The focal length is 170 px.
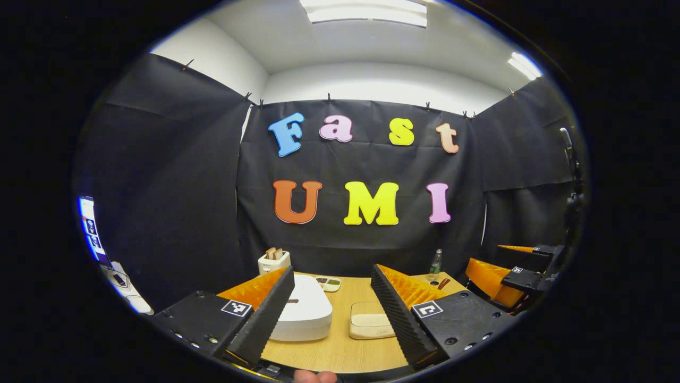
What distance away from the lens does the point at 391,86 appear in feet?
4.142

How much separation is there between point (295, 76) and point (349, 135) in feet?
3.855

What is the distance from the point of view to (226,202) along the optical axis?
0.878m

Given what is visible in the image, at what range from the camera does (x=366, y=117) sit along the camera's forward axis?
1.037 metres

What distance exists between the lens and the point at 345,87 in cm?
130.0

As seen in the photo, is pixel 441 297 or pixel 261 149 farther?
pixel 261 149

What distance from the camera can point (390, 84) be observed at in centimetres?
126.7

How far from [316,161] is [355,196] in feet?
1.103

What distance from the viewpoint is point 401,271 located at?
907mm

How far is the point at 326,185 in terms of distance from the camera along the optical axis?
40.18 inches

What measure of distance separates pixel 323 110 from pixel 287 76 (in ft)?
3.146

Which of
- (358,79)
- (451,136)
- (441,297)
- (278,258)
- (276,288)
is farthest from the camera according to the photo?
(358,79)

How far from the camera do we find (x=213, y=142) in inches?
30.37

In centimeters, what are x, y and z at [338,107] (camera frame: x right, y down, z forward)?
(-0.7, -70.1, 106.0)

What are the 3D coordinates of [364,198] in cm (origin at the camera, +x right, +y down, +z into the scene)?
(15.0, 2.3, 100.3)

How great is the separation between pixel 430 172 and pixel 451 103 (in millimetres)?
1022

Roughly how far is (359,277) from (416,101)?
4.846 feet

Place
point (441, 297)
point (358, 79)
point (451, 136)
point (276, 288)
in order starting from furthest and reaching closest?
point (358, 79), point (451, 136), point (276, 288), point (441, 297)

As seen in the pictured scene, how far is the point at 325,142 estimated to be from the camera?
1041mm

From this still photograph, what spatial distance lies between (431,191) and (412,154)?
29.2 cm

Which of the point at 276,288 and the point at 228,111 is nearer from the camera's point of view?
the point at 276,288

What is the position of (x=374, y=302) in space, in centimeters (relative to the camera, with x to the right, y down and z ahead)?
(15.1, 51.7, 56.9)
